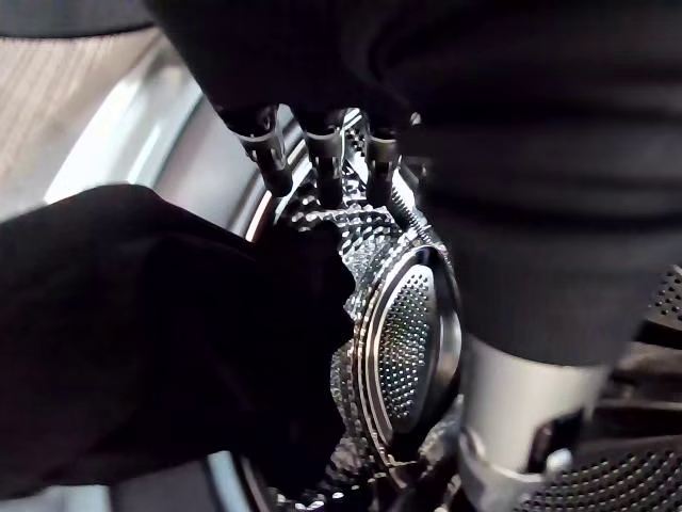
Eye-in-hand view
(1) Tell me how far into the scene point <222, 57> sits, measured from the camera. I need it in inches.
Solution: Approximately 2.7 in.
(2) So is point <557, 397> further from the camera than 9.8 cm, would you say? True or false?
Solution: False.
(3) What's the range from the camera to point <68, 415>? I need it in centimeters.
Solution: Approximately 8.4 cm.
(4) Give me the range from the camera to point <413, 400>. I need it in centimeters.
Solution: Approximately 60.3 cm.
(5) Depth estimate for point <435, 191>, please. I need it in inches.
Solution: Approximately 2.4 in.
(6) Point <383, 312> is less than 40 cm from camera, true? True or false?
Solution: False.
